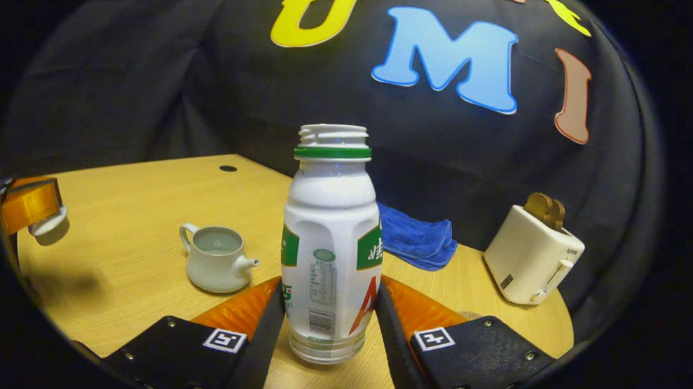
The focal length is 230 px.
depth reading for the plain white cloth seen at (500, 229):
not in frame
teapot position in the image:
(216, 262)
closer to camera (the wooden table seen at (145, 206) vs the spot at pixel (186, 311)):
the spot at pixel (186, 311)
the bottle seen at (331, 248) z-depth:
0.091 m
